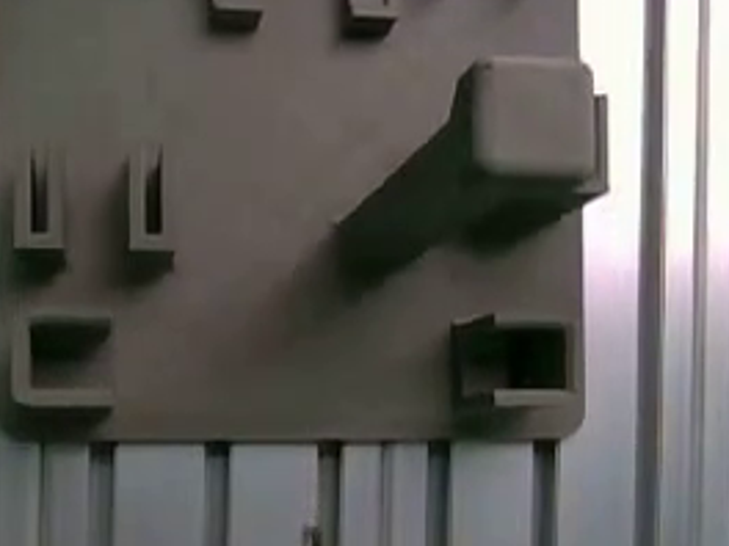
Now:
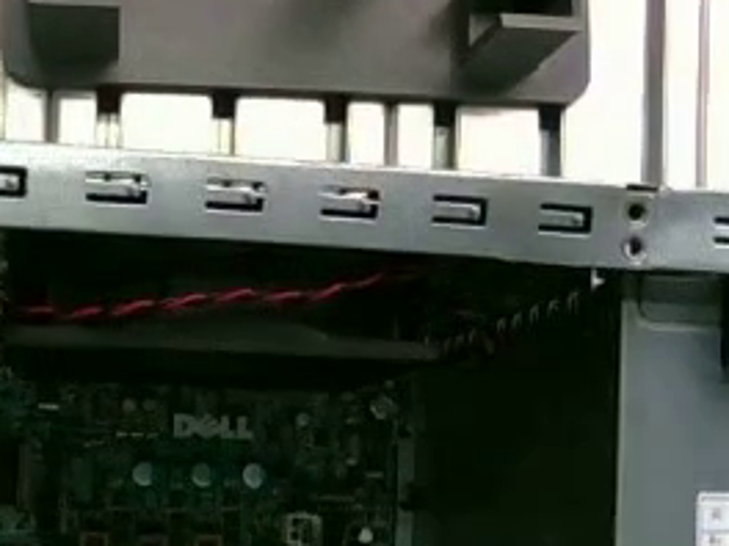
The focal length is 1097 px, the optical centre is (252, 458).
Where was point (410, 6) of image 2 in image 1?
[403, 346]
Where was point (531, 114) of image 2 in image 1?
[525, 449]
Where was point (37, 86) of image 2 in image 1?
[29, 441]
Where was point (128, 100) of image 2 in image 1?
[121, 454]
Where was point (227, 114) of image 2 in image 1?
[221, 461]
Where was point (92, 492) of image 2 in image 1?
out of view
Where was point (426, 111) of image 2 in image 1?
[421, 449]
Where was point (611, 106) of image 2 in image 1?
[606, 436]
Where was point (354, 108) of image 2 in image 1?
[348, 451]
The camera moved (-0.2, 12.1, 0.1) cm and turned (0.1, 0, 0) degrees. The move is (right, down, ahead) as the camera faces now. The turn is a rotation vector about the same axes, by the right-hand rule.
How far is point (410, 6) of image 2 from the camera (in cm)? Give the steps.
In image 1: (403, 346)
Lens distortion: small
Without the rotation = (403, 346) rotated by (-0.1, 0, 0) degrees = (403, 348)
Parallax in y = 348 - 6 = 342 px
Pixels from centre = 348 - 458 = -110 px
Depth = (focal length * move down - pixels from centre * move ahead) / parallax = (1097 * 12.1 - (-110) * 0.1) / 342 = (13273.7 - (-11)) / 342 = 13284.7 / 342 = 38.8 cm
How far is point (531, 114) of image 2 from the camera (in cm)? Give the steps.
In image 1: (525, 449)
Lens distortion: small
Without the rotation = (525, 449) rotated by (-0.1, 0, 0) degrees = (525, 451)
Parallax in y = 451 - 114 = 337 px
Pixels from centre = 451 - 458 = -7 px
Depth = (focal length * move down - pixels from centre * move ahead) / parallax = (1097 * 12.1 - (-7) * 0.1) / 337 = (13273.7 - (-0.7)) / 337 = 13274.4 / 337 = 39.4 cm
